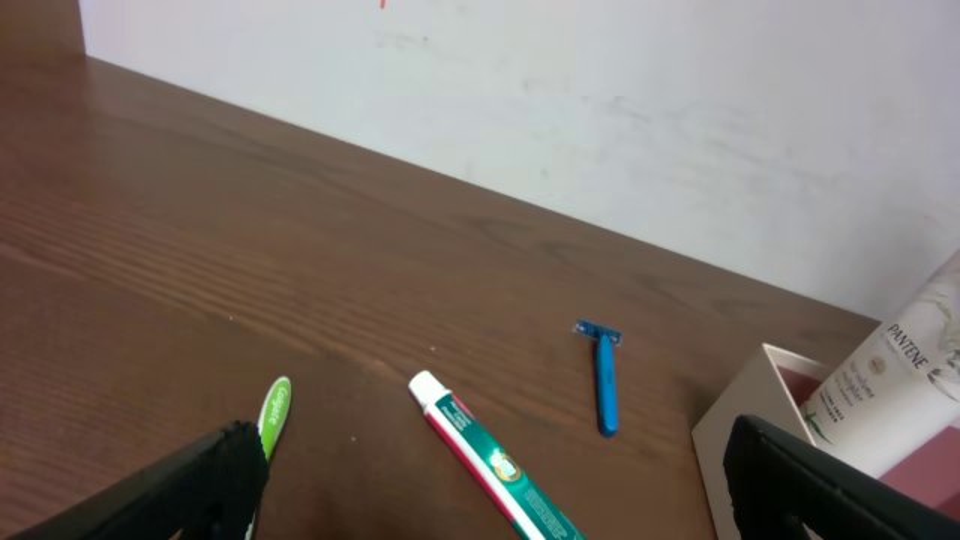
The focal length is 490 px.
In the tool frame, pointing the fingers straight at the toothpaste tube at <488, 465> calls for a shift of 0.3 cm right and 13.9 cm down.
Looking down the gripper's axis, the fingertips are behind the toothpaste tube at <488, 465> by 12.0 cm.
